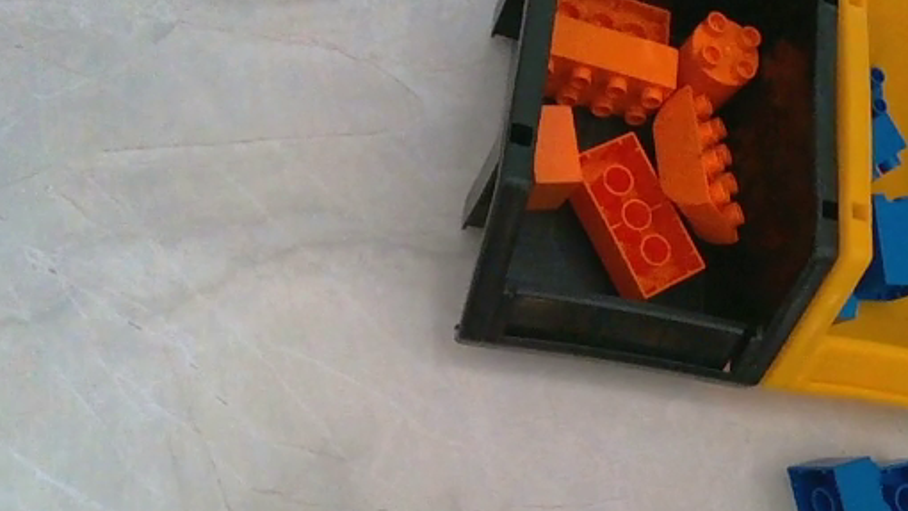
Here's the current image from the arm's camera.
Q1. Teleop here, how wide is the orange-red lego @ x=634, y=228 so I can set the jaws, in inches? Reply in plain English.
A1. The physical width of the orange-red lego @ x=634, y=228 comes out to 1.4in.

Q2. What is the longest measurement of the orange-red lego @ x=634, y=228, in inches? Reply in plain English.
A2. From one end to the other, the orange-red lego @ x=634, y=228 is roughly 2.5in.

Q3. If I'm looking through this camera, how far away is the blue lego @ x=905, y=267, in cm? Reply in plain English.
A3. The distance between the lens and the blue lego @ x=905, y=267 is 30.2cm.

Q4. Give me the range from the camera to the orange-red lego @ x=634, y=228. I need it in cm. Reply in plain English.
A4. The orange-red lego @ x=634, y=228 lies at roughly 28.1cm from the camera.

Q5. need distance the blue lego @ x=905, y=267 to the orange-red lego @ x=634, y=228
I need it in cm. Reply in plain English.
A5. The real-world distance between the blue lego @ x=905, y=267 and the orange-red lego @ x=634, y=228 is approximately 12.3cm.

